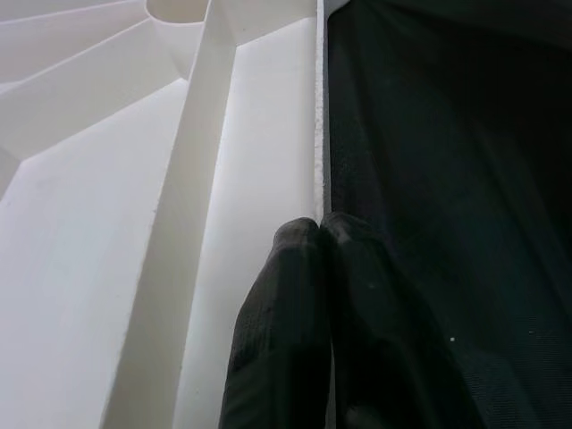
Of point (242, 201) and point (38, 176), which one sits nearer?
point (242, 201)

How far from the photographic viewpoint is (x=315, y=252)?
0.075 m

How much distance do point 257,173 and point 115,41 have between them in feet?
0.413

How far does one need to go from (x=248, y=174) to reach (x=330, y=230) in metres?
0.103

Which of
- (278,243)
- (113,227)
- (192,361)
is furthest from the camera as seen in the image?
(113,227)

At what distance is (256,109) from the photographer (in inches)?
7.86

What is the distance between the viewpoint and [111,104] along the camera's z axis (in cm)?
23.6

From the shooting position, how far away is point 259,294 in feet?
0.226

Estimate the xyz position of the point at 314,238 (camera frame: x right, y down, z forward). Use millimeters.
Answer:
(5, 5, 80)

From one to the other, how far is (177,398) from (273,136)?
0.401 ft

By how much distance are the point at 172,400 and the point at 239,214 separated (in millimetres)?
77

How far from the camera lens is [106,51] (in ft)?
0.708

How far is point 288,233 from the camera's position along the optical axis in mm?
85

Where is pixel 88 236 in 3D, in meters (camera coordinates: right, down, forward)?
(-0.105, 0.011, 0.190)

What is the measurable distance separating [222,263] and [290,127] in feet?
0.253

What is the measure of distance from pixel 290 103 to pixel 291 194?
5.9cm

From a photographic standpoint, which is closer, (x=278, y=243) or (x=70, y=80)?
(x=278, y=243)

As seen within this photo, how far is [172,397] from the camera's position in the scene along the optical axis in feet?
0.403

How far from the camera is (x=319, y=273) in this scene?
0.233 feet

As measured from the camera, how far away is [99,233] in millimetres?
190

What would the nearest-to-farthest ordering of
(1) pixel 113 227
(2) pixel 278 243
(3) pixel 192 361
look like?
(2) pixel 278 243, (3) pixel 192 361, (1) pixel 113 227

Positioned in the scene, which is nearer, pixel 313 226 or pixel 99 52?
pixel 313 226

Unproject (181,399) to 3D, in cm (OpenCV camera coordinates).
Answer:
(-3.7, 6.2, 12.5)
